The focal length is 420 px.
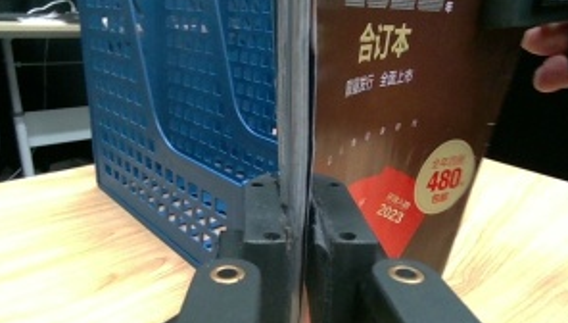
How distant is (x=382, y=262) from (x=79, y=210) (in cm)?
38.9

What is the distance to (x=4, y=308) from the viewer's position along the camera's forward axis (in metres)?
0.260

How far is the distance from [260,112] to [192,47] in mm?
100

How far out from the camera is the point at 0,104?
160.0 centimetres

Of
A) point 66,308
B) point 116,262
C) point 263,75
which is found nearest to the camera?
point 66,308

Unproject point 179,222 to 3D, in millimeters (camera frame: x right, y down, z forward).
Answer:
(-85, 49, 331)

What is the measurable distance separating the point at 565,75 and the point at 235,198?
0.206 meters

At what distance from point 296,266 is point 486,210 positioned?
0.430 meters

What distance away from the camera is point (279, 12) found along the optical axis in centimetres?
8.0

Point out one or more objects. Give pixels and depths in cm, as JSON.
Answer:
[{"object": "book", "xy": [390, 99], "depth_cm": 15.2}]

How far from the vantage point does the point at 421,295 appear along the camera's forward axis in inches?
2.57

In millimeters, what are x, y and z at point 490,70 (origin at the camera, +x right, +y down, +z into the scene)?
(100, -44, 213)

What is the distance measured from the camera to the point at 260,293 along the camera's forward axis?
0.064 meters

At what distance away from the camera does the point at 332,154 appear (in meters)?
0.122

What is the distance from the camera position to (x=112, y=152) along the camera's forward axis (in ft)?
1.328

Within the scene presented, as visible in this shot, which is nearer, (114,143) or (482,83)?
(482,83)

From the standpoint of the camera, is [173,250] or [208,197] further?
[173,250]

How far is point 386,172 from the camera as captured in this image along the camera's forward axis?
17.0 cm
